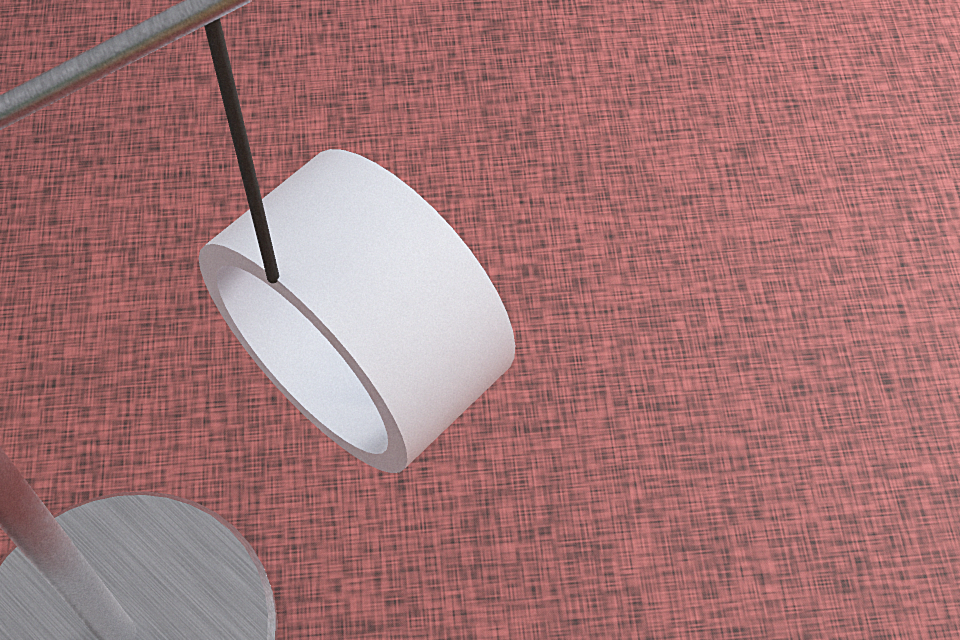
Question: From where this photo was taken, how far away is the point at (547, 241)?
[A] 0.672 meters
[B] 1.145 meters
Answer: A

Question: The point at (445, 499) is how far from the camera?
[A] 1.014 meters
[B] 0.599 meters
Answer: B

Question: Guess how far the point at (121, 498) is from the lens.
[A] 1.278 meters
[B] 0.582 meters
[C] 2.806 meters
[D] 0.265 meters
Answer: B

